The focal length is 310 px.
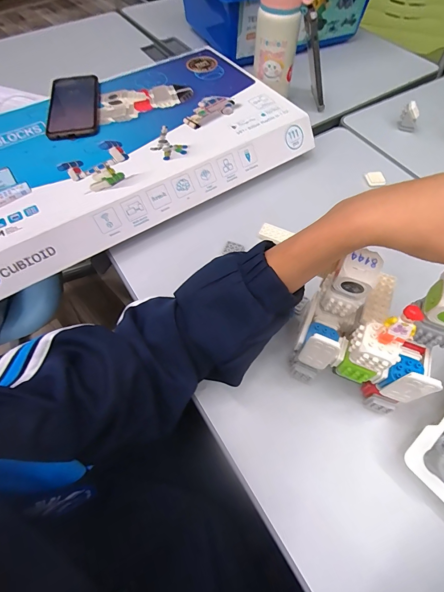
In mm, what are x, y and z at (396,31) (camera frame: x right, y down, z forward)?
(618, -935, 1088)

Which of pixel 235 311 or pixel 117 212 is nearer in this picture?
pixel 235 311

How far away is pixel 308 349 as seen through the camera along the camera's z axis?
290 millimetres

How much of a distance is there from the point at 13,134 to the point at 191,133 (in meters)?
0.265

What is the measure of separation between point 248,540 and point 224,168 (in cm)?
50.0

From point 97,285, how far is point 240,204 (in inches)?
31.48

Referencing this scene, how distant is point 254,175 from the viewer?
1.622 feet

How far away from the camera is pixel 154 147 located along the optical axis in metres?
0.469

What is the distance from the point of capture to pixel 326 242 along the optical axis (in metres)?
0.216

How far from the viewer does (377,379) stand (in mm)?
298

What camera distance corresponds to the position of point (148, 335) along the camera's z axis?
0.299 metres

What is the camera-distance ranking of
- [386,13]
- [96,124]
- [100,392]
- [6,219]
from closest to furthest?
[100,392] → [6,219] → [96,124] → [386,13]

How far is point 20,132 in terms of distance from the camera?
0.482 m

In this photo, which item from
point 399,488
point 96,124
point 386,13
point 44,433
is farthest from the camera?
point 386,13

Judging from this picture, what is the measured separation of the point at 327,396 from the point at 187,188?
0.331 m

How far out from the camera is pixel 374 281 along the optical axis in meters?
0.242

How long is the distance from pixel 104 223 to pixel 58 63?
655 millimetres

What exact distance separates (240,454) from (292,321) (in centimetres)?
16.3

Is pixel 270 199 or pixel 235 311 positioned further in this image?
pixel 270 199

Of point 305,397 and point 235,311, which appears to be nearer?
point 235,311

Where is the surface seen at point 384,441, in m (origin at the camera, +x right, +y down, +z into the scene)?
(0.173, 0.154, 0.328)

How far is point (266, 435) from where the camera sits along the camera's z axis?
33.9 cm

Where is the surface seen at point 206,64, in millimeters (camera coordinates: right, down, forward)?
(-28, -436, 591)
